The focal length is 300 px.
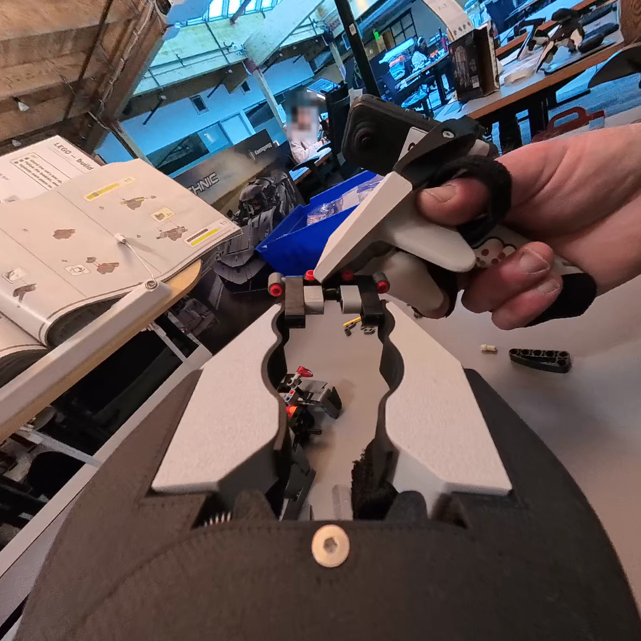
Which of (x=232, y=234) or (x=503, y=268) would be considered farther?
(x=232, y=234)

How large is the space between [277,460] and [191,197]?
16.98 inches

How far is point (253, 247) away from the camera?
595 millimetres

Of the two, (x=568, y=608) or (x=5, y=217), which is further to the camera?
(x=5, y=217)

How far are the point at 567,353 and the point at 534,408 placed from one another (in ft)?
0.161

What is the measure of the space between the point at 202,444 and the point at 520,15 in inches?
247.15

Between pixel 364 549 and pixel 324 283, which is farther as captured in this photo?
pixel 324 283

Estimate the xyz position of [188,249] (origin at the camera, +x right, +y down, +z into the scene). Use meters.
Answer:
(-0.156, -0.082, 0.372)

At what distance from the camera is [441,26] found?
5.063m

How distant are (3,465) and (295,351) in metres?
3.033

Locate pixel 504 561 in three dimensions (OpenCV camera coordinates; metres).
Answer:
(0.029, 0.038, 0.044)

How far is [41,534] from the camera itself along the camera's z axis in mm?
403

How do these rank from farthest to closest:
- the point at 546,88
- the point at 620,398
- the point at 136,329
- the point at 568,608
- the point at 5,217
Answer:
the point at 546,88
the point at 5,217
the point at 136,329
the point at 620,398
the point at 568,608

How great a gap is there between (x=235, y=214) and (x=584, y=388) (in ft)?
1.826

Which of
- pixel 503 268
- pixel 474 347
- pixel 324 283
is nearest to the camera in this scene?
pixel 324 283

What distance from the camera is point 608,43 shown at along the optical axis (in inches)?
43.54

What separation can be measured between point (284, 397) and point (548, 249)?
0.253 metres

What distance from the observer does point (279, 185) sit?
68.0cm

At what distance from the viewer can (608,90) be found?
2.467 metres

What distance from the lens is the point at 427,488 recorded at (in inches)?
2.40

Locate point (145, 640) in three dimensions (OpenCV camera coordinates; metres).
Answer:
(-0.023, 0.042, 0.039)

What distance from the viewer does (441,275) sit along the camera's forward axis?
17.2 centimetres

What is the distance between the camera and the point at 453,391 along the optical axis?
82 mm
